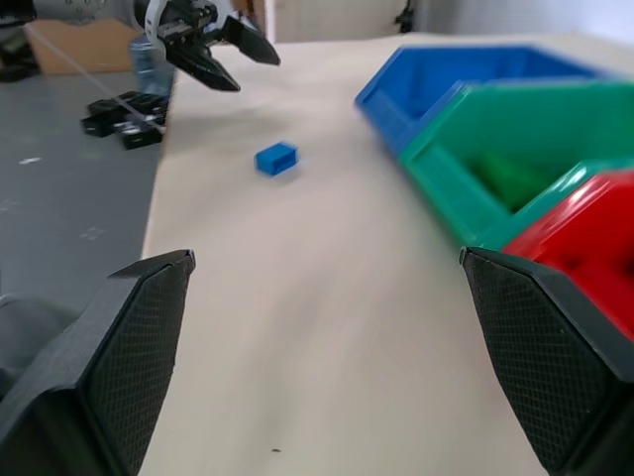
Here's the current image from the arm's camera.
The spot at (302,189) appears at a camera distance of 30.4 centimeters.
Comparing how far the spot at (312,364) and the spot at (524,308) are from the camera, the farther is the spot at (312,364).
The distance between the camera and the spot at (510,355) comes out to 7.9 centimeters.
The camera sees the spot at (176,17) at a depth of 34.9 centimeters.
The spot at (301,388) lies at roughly 17.4 centimeters from the camera.
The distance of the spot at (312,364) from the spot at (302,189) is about 15.4 centimeters.
